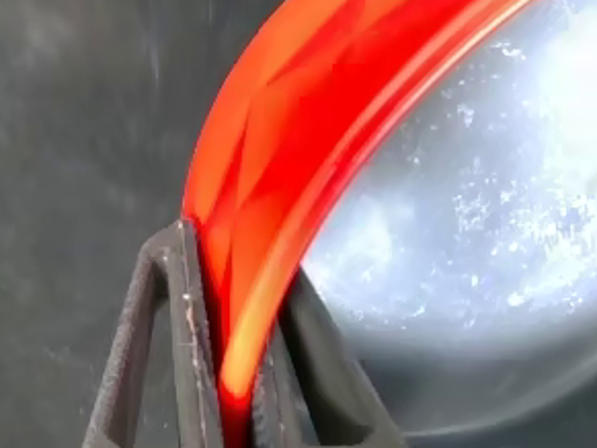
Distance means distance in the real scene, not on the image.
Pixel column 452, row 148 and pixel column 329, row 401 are 8.6 cm apart.
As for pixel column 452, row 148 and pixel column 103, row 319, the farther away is pixel column 103, row 319.
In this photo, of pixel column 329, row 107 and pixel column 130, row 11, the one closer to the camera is pixel column 329, row 107.
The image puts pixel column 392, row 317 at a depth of 16.7 cm.
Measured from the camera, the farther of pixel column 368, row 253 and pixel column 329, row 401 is pixel column 368, row 253.
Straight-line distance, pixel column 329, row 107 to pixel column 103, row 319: 12.7 cm.
